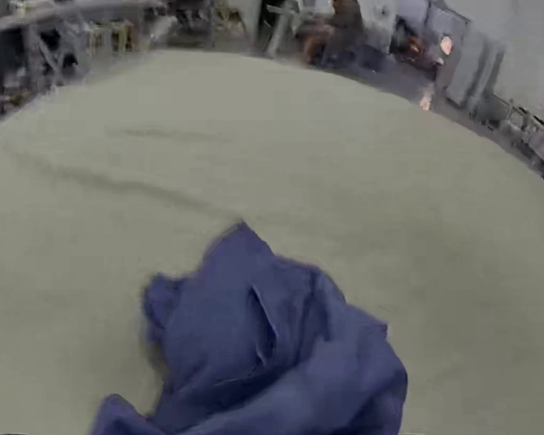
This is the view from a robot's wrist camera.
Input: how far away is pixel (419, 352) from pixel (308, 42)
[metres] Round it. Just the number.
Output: 4.36
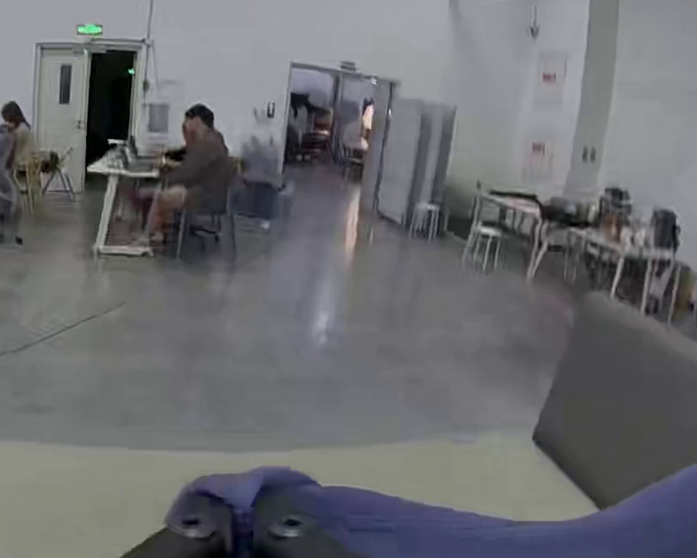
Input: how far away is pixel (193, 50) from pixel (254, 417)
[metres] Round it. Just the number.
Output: 5.45
